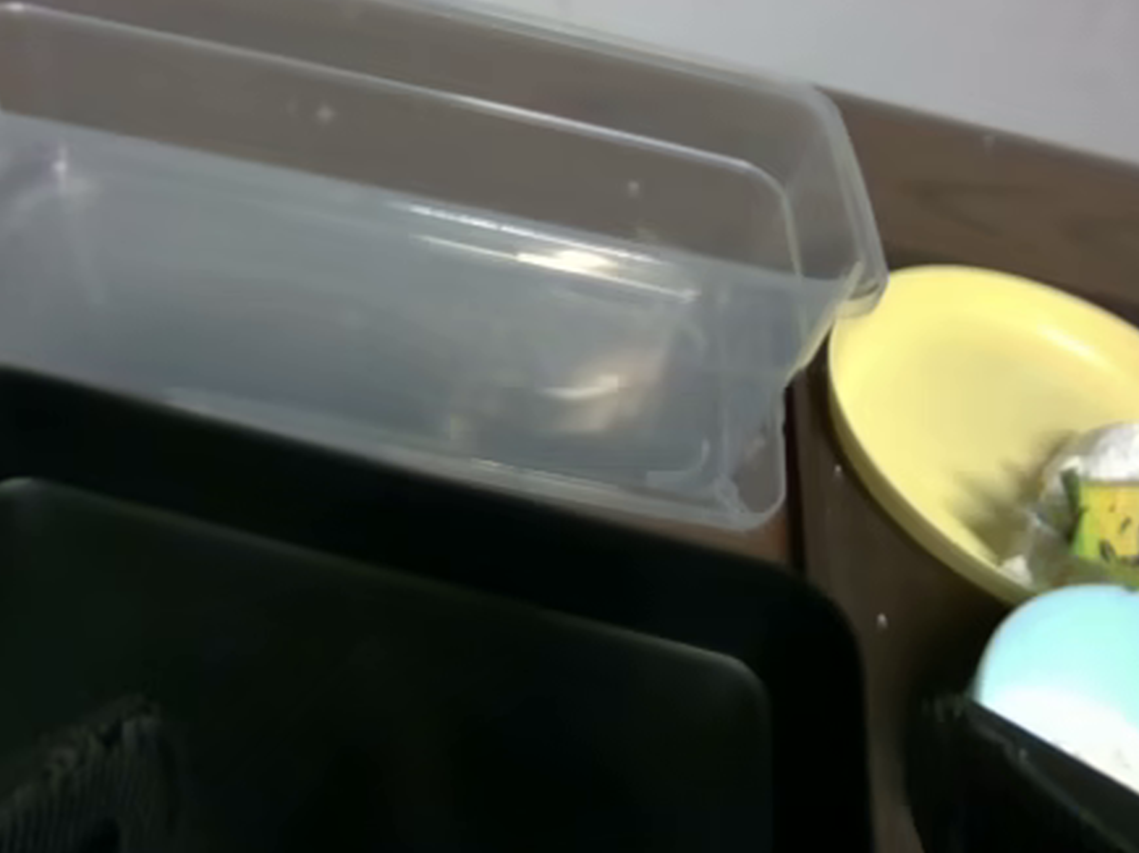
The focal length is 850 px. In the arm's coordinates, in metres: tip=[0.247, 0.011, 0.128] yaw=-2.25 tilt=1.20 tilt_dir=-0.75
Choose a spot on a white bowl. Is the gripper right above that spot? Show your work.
White bowl: at (1114, 663)
Where the gripper would land: below the picture
Offset right in the picture ≈ 0.190 m
Offset up in the picture ≈ 0.080 m
Picture right, in the arm's axes = (cos(yaw), sin(yaw)) = (cos(-2.25), sin(-2.25)) = (-0.628, -0.778)
Picture up, in the arm's axes = (-sin(yaw), cos(yaw)) = (0.778, -0.628)
Move = offset right · picture right + offset up · picture up = 0.190 · (-0.628, -0.778) + 0.080 · (0.778, -0.628) = (-0.057, -0.198) m
Target = tip + move = (0.247, 0.011) + (-0.057, -0.198) = (0.190, -0.187) m
Distance to move = √((-0.057)² + (-0.198)²) = 0.206 m
Lined up (within 0.02 m)? 0.206 ≥ 0.02, so no
